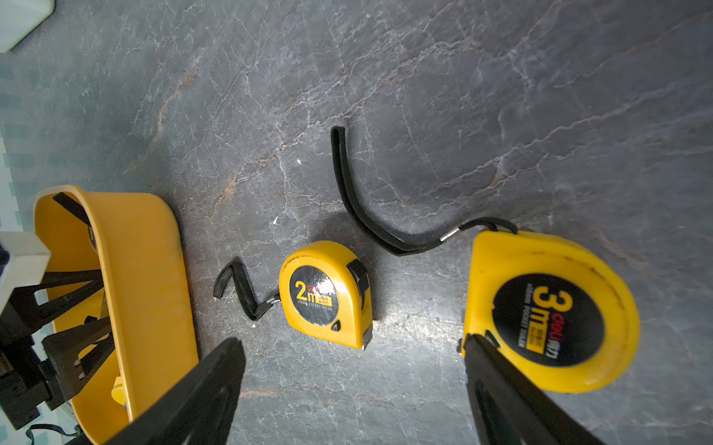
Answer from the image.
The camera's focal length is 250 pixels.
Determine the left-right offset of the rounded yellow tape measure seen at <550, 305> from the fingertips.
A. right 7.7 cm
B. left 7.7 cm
A
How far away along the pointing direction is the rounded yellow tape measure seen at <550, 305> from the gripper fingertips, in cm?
1.0 cm
